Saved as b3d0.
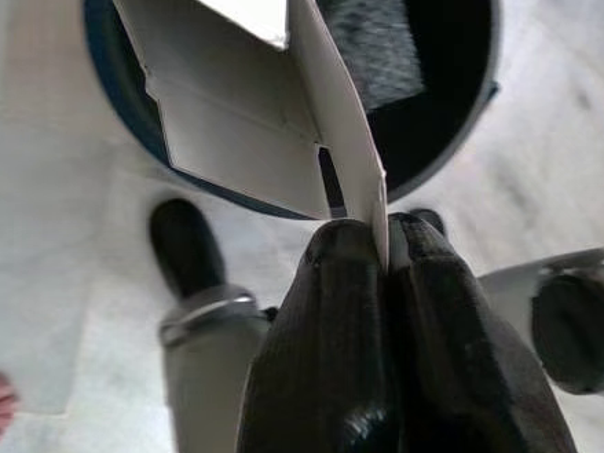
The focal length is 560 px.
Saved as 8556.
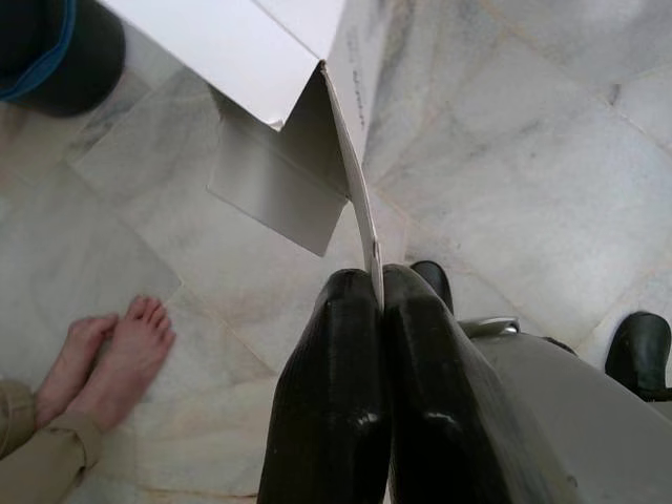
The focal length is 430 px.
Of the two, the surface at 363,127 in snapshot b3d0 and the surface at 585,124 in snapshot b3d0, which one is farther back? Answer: surface at 585,124 in snapshot b3d0
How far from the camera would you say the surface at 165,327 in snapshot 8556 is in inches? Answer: 28.0
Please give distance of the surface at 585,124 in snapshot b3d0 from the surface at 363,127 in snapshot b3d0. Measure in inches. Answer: 30.6
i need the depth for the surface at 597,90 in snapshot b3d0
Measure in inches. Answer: 29.9
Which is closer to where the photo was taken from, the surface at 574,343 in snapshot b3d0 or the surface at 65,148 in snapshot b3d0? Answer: surface at 574,343 in snapshot b3d0
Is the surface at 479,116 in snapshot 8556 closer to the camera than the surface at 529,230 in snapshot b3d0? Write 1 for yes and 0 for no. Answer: 1
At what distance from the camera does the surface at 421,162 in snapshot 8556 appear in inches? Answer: 25.8
